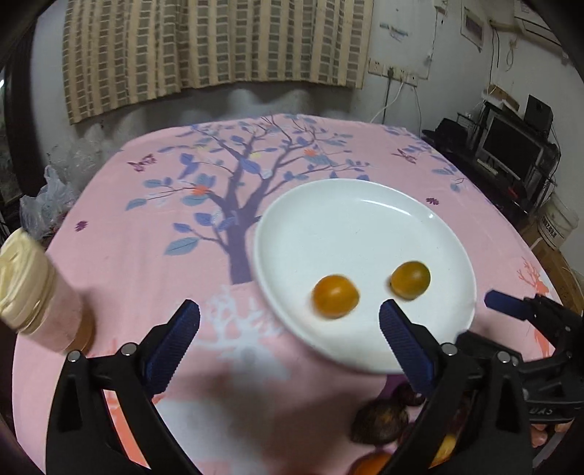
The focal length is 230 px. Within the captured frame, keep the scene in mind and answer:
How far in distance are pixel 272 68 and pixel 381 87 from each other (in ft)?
1.95

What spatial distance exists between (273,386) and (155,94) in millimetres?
968

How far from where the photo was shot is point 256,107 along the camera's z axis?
0.90 m

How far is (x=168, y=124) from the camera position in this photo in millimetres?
839

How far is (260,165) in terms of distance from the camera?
1.244 feet

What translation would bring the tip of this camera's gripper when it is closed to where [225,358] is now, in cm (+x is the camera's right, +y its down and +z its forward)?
(-5.3, 6.3, 3.3)

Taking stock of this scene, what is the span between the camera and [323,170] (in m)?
0.38

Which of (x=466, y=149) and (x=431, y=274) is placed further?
(x=466, y=149)

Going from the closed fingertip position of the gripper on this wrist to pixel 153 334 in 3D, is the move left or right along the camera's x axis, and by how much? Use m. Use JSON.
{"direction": "left", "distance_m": 0.055}

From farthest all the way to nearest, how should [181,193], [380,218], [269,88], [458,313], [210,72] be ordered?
[269,88] → [210,72] → [181,193] → [380,218] → [458,313]

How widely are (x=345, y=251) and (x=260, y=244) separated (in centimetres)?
9.7

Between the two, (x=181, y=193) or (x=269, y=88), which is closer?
(x=181, y=193)

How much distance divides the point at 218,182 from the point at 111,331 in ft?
0.86

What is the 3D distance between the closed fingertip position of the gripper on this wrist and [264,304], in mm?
79

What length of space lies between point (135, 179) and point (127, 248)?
7.19 inches

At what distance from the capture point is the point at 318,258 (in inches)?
9.39

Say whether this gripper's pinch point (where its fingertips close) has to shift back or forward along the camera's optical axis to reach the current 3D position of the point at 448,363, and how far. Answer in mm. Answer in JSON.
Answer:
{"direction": "back", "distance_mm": 76}

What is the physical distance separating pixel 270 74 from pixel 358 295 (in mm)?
935

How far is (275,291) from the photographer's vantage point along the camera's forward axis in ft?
0.60

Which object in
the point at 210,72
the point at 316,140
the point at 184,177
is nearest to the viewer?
the point at 184,177

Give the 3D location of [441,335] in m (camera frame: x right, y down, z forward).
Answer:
(0.146, 0.091, 0.165)

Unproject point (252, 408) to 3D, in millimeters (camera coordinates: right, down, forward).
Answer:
(-28, 129, 136)

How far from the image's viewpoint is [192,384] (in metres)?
0.14

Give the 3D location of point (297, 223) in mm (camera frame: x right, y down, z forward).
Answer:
(10, -20, 266)

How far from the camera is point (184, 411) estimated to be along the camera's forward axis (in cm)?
12.4

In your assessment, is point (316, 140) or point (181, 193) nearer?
point (181, 193)

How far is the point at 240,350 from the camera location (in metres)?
0.17
